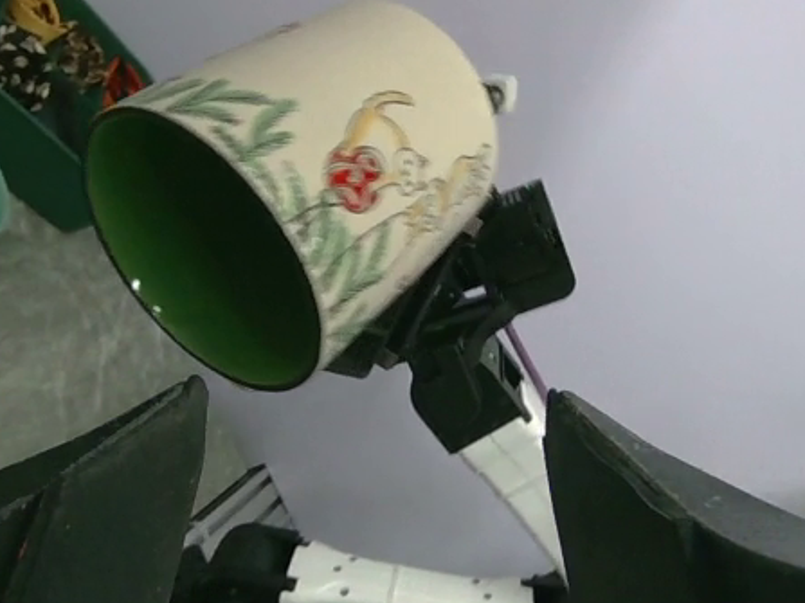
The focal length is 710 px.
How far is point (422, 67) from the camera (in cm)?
23.6
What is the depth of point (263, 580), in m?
0.535
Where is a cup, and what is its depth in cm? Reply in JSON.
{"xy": [280, 186], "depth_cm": 18.7}
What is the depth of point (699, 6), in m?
0.707
